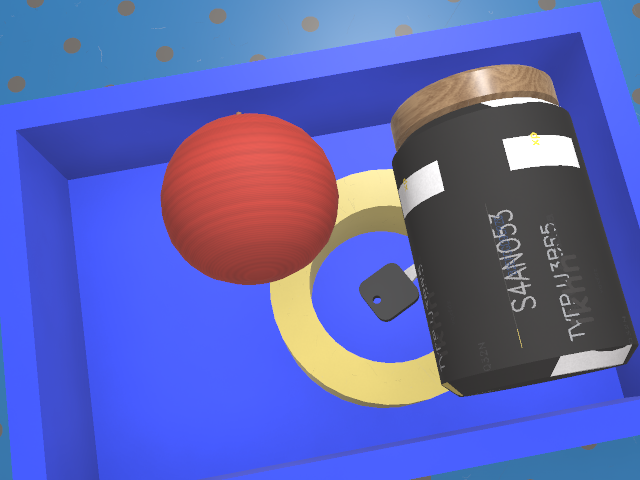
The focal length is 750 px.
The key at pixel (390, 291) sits 35 cm from the camera.
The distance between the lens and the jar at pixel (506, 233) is 28 cm.
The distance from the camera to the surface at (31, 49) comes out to 44 cm.
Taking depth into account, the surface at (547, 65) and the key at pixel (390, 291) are 15 cm apart.
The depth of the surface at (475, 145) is 29 cm.
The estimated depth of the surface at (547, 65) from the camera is 39 cm.
